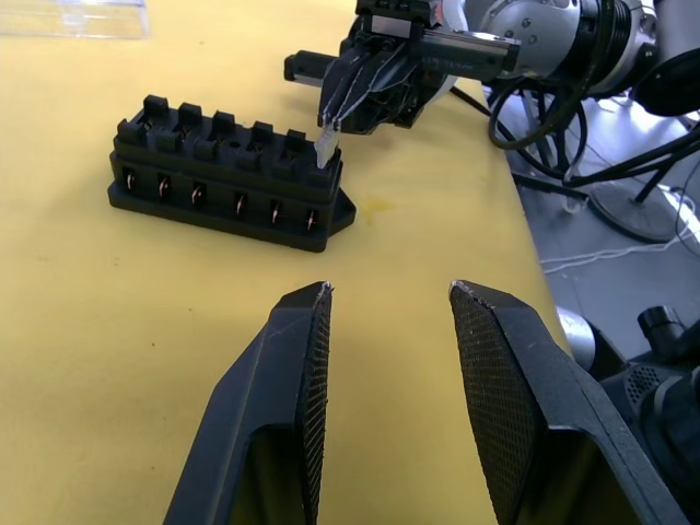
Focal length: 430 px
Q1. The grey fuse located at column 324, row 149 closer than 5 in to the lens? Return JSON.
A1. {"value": false}

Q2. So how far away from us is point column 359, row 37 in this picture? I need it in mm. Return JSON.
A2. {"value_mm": 220}

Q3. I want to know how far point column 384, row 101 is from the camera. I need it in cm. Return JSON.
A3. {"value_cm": 21.3}

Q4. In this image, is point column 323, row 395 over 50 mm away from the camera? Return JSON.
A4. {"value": true}

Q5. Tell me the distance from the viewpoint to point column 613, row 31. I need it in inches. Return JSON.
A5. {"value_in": 10.8}

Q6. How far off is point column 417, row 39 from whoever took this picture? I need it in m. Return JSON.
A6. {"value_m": 0.211}

